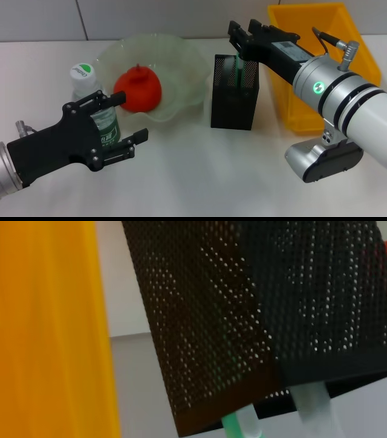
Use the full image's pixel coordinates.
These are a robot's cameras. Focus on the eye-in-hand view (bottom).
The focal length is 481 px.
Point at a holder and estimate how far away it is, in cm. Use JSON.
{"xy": [279, 296], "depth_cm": 15.3}
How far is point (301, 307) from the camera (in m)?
0.15
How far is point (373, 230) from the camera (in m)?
0.18
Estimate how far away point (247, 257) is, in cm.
15.2
